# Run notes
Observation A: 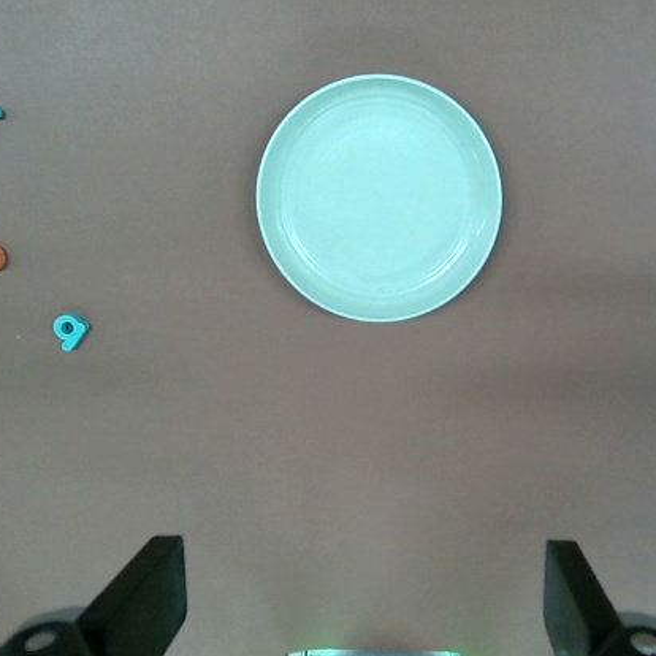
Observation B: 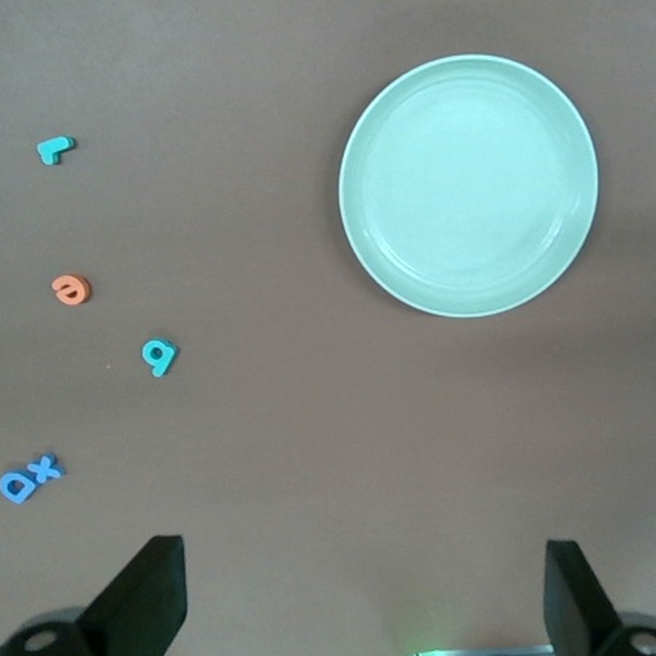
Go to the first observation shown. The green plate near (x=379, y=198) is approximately 19.8 cm in width.
